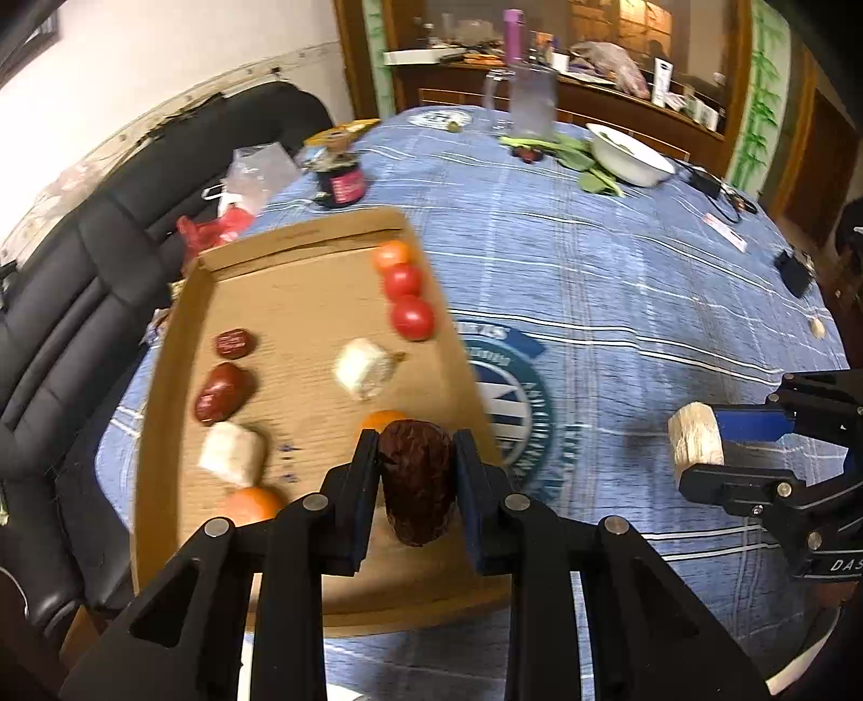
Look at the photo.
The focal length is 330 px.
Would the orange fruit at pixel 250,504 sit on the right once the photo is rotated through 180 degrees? yes
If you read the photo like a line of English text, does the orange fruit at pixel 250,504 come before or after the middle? before
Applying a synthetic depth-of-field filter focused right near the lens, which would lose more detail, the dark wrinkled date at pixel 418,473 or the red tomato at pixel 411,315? the red tomato
